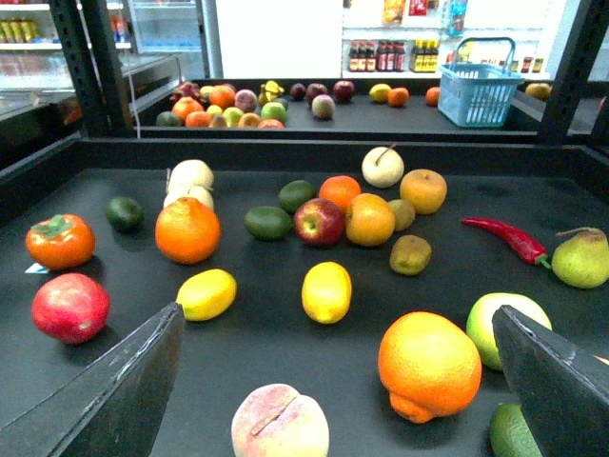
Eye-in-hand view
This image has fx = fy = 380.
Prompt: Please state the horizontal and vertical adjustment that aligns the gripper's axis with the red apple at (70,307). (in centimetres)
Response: left 27.7, then down 21.9

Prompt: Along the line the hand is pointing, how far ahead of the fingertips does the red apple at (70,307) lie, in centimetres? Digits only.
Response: 25.3

